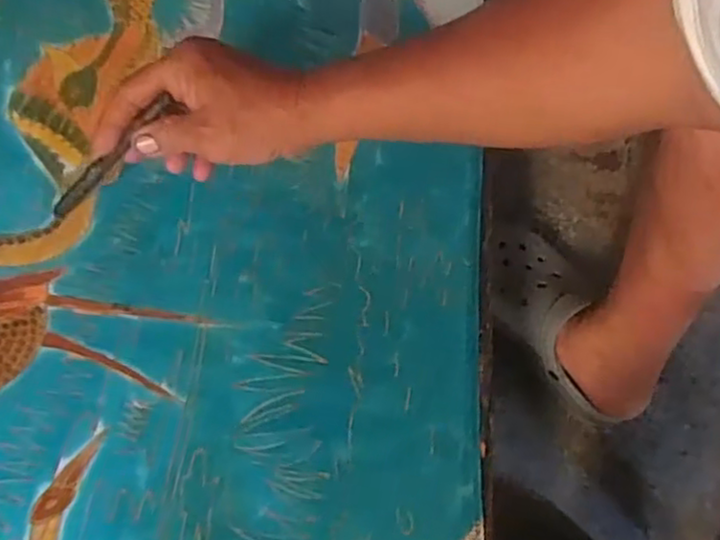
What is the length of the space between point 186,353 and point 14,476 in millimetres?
132

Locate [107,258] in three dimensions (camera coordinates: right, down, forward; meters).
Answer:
(-0.189, -0.009, 0.524)

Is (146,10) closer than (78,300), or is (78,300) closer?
(78,300)

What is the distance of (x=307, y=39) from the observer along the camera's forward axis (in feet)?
2.076

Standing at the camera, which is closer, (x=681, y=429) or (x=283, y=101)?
(x=283, y=101)

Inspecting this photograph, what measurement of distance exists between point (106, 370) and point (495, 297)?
43.9cm

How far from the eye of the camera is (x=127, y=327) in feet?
1.660

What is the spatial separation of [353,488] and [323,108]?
26.9cm

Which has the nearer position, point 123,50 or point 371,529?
point 371,529

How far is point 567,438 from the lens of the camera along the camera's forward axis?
78.5 cm

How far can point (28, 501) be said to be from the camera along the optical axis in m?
0.447

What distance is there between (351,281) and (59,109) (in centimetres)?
26.5

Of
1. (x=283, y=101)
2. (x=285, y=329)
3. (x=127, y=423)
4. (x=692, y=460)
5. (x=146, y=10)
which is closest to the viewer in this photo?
(x=283, y=101)

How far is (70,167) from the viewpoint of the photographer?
0.537 meters

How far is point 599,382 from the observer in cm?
70.3

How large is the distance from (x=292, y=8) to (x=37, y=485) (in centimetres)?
44.8

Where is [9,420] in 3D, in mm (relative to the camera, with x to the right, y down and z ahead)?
(-230, 99, 461)

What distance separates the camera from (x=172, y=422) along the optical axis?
0.489 metres

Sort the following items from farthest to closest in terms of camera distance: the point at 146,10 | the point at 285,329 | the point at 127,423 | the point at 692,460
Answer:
the point at 692,460 → the point at 146,10 → the point at 285,329 → the point at 127,423

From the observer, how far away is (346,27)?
2.124 ft

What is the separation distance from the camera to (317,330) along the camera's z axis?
536 mm

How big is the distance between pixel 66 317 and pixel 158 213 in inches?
4.18

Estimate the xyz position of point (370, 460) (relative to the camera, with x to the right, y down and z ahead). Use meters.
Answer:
(0.008, 0.141, 0.508)
